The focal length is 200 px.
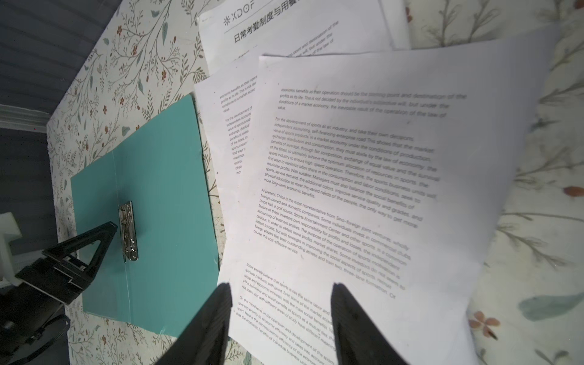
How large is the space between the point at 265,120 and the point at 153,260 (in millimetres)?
286

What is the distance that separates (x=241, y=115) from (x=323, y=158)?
108mm

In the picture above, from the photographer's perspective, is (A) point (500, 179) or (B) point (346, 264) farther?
(B) point (346, 264)

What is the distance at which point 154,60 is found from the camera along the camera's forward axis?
1.078 ft

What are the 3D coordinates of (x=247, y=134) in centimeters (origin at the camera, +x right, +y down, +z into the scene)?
(-3.8, -4.5, 23.0)

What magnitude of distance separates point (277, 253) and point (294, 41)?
0.654 feet

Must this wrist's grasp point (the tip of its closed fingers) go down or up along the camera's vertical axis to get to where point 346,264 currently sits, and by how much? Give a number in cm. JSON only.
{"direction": "down", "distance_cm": 2.0}

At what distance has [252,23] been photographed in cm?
22.7

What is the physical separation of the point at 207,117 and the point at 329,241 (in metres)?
0.202

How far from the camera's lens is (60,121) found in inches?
22.46

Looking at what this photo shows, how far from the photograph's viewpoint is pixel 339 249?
181mm

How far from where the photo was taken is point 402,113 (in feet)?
0.512

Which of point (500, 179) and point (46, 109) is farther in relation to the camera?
point (46, 109)

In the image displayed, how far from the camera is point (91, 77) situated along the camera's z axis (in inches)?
18.03

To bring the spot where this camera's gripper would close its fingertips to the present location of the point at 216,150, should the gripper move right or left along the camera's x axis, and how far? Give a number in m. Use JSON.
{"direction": "left", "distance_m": 0.080}

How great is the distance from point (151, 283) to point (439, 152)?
416 millimetres

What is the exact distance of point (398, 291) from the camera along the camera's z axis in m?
0.159

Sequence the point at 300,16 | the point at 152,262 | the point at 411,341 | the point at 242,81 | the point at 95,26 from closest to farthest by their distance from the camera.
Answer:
1. the point at 411,341
2. the point at 300,16
3. the point at 242,81
4. the point at 152,262
5. the point at 95,26

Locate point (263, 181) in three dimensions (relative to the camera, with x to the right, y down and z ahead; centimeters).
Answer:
(-1.9, 0.3, 22.0)

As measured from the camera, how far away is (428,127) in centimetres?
14.8

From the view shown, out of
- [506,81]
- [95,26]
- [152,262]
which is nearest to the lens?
[506,81]

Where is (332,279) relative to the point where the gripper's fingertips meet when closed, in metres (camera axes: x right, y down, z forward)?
(0.047, 0.035, 0.090)

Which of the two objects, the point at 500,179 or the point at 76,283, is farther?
the point at 76,283

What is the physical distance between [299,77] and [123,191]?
1.237ft

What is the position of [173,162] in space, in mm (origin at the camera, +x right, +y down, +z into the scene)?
(-158, -21, 301)

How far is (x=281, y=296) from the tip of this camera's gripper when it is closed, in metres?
0.131

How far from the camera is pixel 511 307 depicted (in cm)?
12.7
